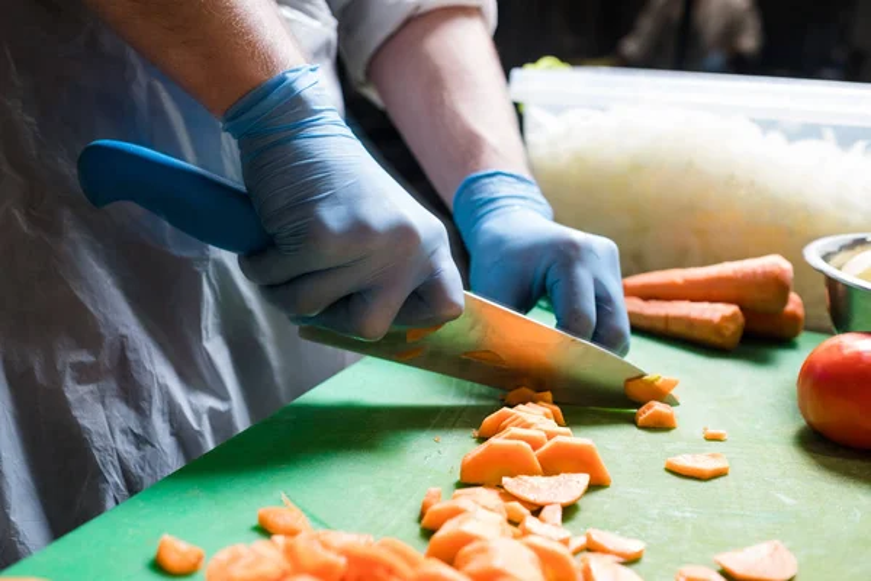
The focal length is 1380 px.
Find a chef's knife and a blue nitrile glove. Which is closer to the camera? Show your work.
Chef's knife: at (431, 350), depth ≈ 81.4 cm
Blue nitrile glove: at (337, 220), depth ≈ 73.1 cm
Compare the depths: 73.1 < 81.4
Closer: blue nitrile glove
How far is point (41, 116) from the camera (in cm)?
77.9
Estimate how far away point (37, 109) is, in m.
0.778
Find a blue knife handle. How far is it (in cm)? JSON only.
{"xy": [172, 193], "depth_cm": 73.6}
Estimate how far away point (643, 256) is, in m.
1.060
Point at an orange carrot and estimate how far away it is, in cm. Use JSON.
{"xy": [720, 283], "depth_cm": 94.4}
